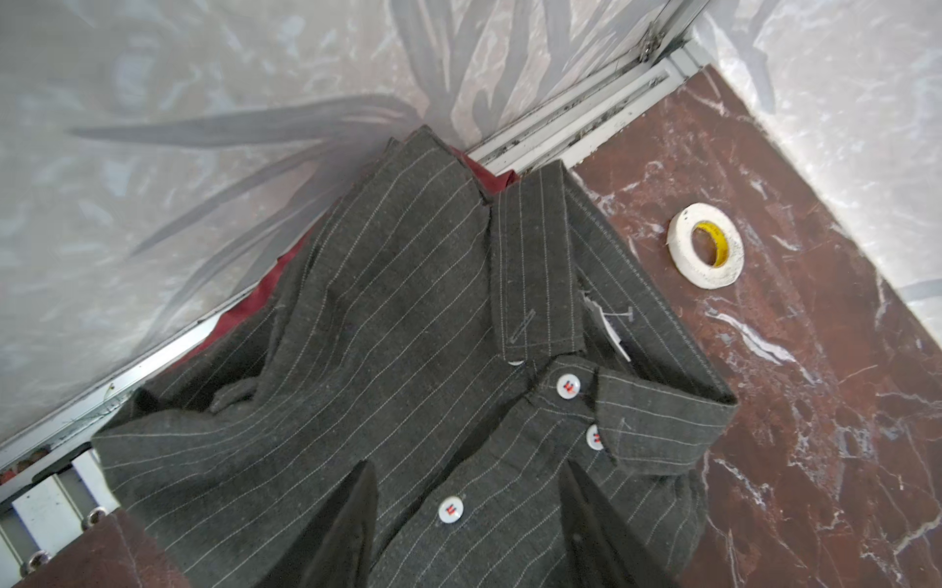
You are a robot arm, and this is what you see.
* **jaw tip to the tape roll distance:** 32.3 centimetres
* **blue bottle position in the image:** blue bottle not visible
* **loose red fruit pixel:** loose red fruit not visible
